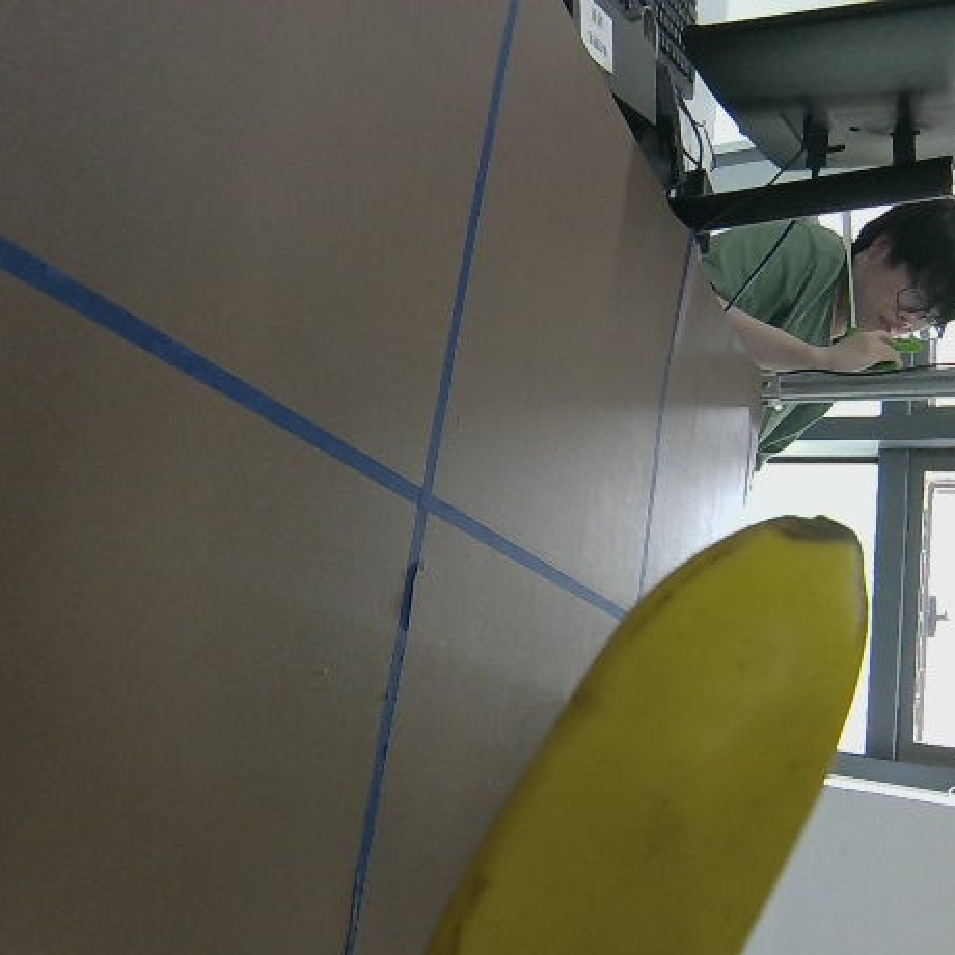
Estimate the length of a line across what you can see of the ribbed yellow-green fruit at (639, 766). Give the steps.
Real size ≈ 3.6 cm
Edge pixels: (555, 725), (793, 843)
Size in the image = sqrt((793 - 555)^2 + (843 - 725)^2) = 266 px
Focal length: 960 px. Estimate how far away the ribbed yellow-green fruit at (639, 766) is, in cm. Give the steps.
Depth = focal length * real size / size in the image = 960 * 3.6 / 266 = 13.0 cm
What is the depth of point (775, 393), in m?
1.272
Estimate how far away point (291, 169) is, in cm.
44.3
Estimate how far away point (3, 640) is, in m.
0.321
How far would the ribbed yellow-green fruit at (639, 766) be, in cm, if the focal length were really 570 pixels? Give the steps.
Depth = focal length * real size / size in the image = 570 * 3.6 / 266 = 7.7 cm
